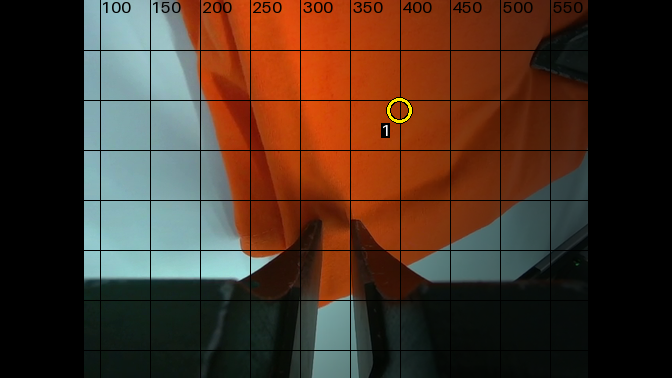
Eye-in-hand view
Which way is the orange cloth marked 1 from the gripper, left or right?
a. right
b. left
a
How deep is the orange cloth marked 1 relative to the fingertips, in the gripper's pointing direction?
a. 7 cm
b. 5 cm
b
